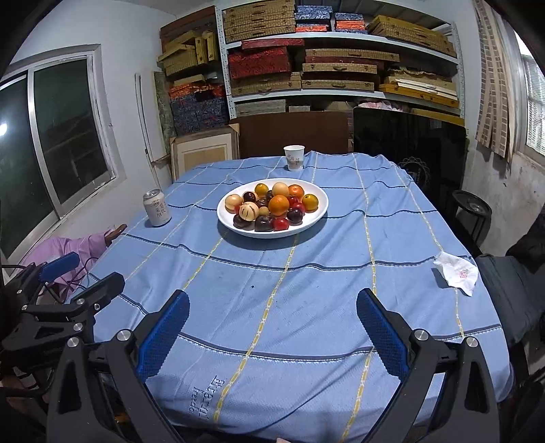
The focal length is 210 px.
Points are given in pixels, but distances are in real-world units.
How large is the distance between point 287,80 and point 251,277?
145.0 centimetres

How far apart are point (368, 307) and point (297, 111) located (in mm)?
1596

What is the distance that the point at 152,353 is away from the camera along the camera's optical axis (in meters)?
0.066

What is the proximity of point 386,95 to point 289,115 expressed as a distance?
762 mm

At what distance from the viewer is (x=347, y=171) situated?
681mm

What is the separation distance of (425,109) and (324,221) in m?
1.546

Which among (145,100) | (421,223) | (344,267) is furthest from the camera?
(145,100)

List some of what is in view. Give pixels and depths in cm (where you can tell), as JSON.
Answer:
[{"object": "white plate", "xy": [314, 218]}, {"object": "paper cup", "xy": [294, 157], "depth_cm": 68.6}, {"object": "crumpled tissue", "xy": [456, 271]}, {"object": "drink can", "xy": [157, 208], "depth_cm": 48.8}]

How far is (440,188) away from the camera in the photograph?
4.121 ft

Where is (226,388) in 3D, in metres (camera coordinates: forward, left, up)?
(0.187, 0.054, -0.179)

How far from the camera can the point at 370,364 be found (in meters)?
0.186

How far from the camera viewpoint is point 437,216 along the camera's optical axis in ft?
1.278

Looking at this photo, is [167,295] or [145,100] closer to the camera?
[167,295]

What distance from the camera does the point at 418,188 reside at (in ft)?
1.641

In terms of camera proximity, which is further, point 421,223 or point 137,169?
point 137,169

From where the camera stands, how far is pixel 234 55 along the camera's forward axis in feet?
3.509

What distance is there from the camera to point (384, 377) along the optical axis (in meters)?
0.170

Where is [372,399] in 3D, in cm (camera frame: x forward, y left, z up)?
(15.2, -10.6, -18.0)
